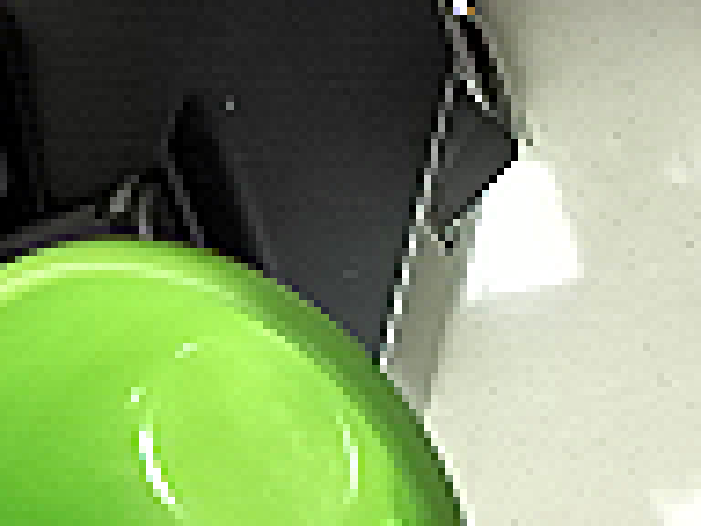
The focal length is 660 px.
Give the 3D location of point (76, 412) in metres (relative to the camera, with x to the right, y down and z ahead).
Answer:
(-0.071, 0.039, 0.169)

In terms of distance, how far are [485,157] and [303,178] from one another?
5.97 inches

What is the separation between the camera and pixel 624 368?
0.78 meters

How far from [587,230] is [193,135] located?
18.16 inches

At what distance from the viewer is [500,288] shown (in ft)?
2.64

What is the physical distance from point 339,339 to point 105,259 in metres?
0.05

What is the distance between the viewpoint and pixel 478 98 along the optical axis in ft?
1.59

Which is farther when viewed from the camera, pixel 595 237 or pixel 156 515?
pixel 595 237

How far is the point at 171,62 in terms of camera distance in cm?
54.0

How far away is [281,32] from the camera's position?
0.50 metres

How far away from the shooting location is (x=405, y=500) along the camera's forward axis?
150mm

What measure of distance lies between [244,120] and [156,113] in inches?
4.05

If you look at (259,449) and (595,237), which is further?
(595,237)

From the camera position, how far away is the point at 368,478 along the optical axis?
16.5 centimetres

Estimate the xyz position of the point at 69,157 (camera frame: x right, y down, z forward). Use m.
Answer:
(-0.271, -0.102, 0.628)

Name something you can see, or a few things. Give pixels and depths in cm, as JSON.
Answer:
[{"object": "green bowl", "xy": [193, 441], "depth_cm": 17.9}]

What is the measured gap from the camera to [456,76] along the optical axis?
467mm
